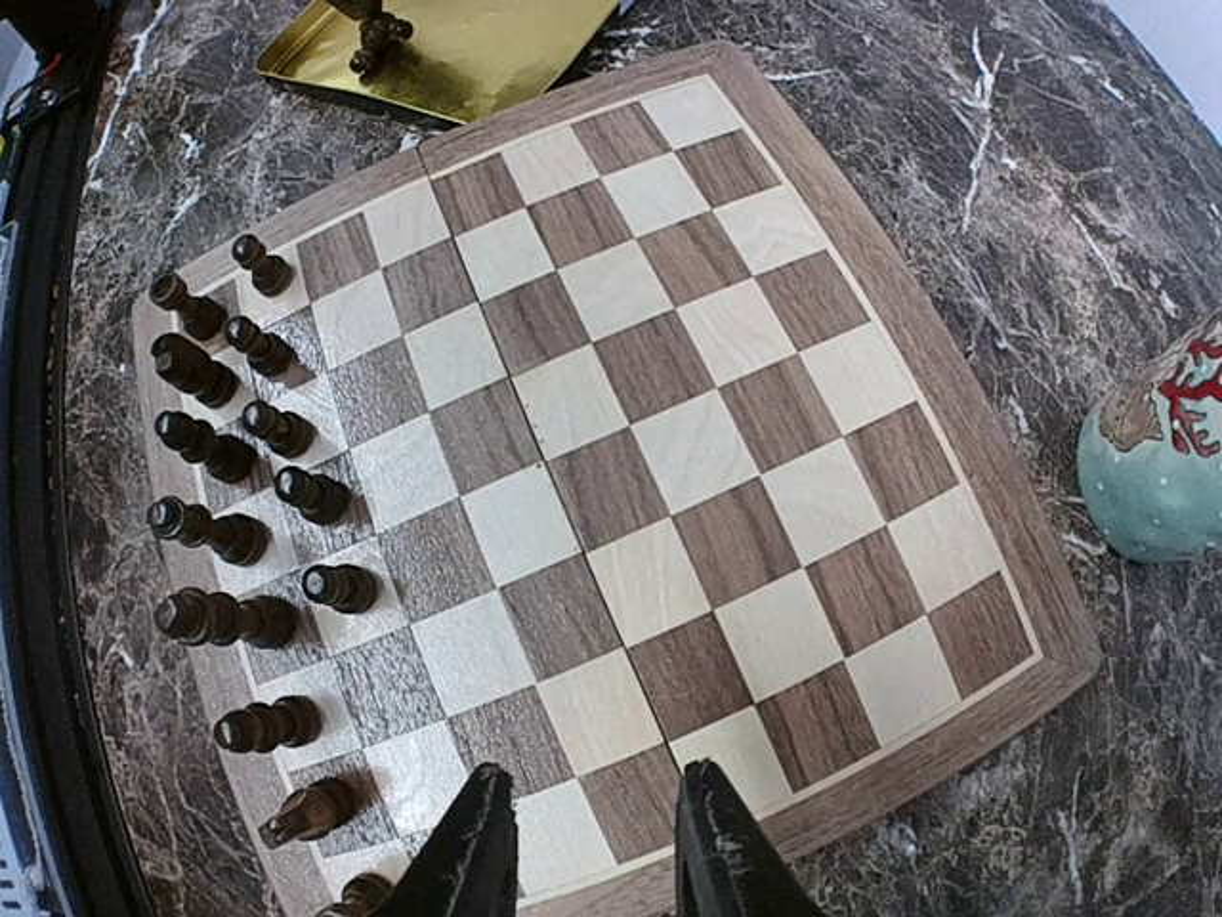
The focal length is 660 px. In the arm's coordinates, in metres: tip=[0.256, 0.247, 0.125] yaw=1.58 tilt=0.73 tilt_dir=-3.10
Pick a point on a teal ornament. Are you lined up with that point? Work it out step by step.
Teal ornament: at (1152, 438)
Going straight down, the gripper lands at: (606, 725)
Error right in the image ≈ 0.186 m
Error up in the image ≈ 0.075 m
Image right, in the arm's axes = (cos(yaw), sin(yaw)) = (cos(1.58), sin(1.58)) = (-0.009, 1.000)
Image up, in the arm's axes = (-sin(yaw), cos(yaw)) = (-1.000, -0.009)
Move = error right × image right + error up × image up = 0.186 × (-0.009, 1.000) + 0.075 × (-1.000, -0.009) = (-0.077, 0.185) m
Target = tip + move = (0.256, 0.247) + (-0.077, 0.185) = (0.179, 0.432) m
Distance to move = √((-0.077)² + 0.185²) = 0.200 m
Lined up (within 0.02 m)? 0.200 ≥ 0.02, so no
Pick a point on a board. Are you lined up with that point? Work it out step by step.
Board: at (659, 430)
Going straight down, the gripper lands at: (606, 725)
Error right in the image ≈ 0.018 m
Error up in the image ≈ 0.088 m
Image right, in the arm's axes = (cos(yaw), sin(yaw)) = (cos(1.58), sin(1.58)) = (-0.009, 1.000)
Image up, in the arm's axes = (-sin(yaw), cos(yaw)) = (-1.000, -0.009)
Move = error right × image right + error up × image up = 0.018 × (-0.009, 1.000) + 0.088 × (-1.000, -0.009) = (-0.088, 0.017) m
Target = tip + move = (0.256, 0.247) + (-0.088, 0.017) = (0.168, 0.264) m
Distance to move = √((-0.088)² + 0.017²) = 0.090 m
Lined up (within 0.02 m)? 0.090 ≥ 0.02, so no
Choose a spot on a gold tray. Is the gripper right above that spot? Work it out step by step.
Gold tray: at (478, 58)
Going straight down, the gripper lands at: (606, 725)
Error right in the image ≈ -0.059 m
Error up in the image ≈ 0.295 m
Image right, in the arm's axes = (cos(yaw), sin(yaw)) = (cos(1.58), sin(1.58)) = (-0.009, 1.000)
Image up, in the arm's axes = (-sin(yaw), cos(yaw)) = (-1.000, -0.009)
Move = error right × image right + error up × image up = -0.059 × (-0.009, 1.000) + 0.295 × (-1.000, -0.009) = (-0.294, -0.062) m
Target = tip + move = (0.256, 0.247) + (-0.294, -0.062) = (-0.038, 0.185) m
Distance to move = √((-0.294)² + (-0.062)²) = 0.300 m
Lined up (within 0.02 m)? 0.300 ≥ 0.02, so no
